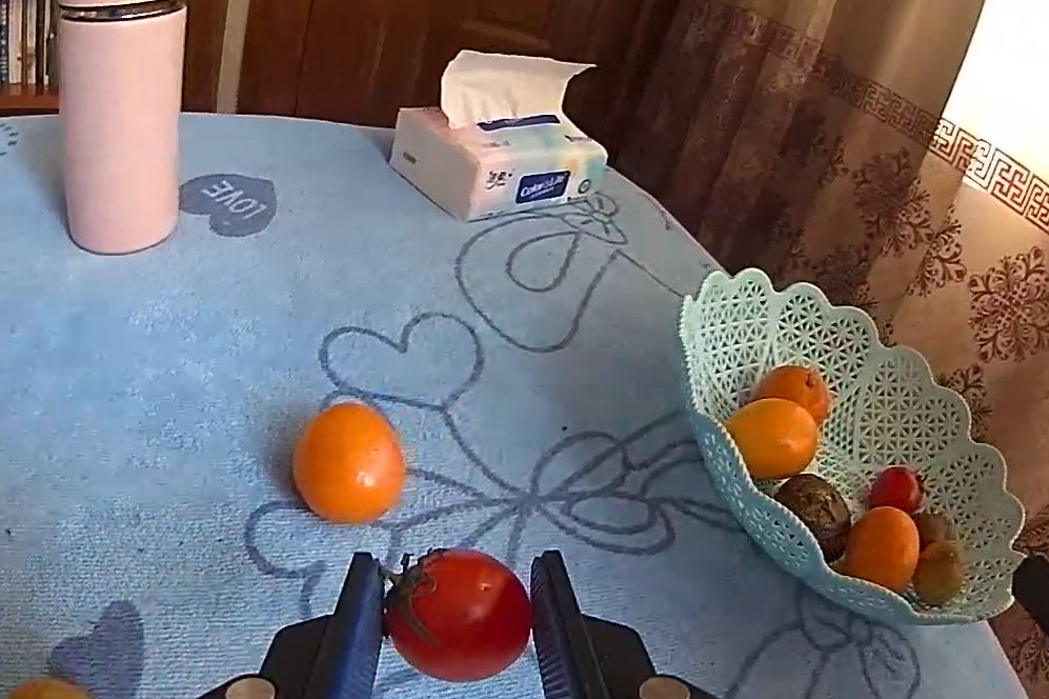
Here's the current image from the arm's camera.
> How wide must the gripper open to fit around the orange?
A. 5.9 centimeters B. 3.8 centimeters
B
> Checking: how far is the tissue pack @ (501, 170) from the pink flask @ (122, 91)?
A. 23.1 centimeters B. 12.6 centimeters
A
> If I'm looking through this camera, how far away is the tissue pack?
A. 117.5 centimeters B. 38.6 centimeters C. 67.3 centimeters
B
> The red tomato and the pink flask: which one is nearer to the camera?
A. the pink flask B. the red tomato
B
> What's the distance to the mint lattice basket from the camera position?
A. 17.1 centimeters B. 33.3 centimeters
B
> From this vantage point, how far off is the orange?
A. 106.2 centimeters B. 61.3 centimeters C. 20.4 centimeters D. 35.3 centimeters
C
